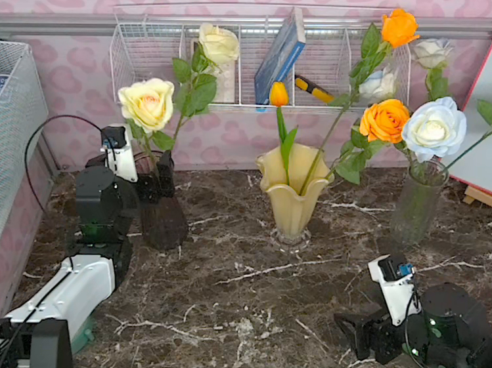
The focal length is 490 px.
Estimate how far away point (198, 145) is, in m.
1.232
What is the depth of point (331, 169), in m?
0.893
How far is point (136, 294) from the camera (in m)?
1.011
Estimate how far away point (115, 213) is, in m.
0.716
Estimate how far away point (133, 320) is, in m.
0.971
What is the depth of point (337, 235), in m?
1.103
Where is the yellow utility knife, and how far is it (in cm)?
(305, 83), 99.8 cm
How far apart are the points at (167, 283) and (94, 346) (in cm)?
18.5
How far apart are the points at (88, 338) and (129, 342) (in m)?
0.079
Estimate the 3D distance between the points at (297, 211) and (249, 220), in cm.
19.9
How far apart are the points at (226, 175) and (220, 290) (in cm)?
33.0
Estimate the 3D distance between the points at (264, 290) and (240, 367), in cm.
17.1
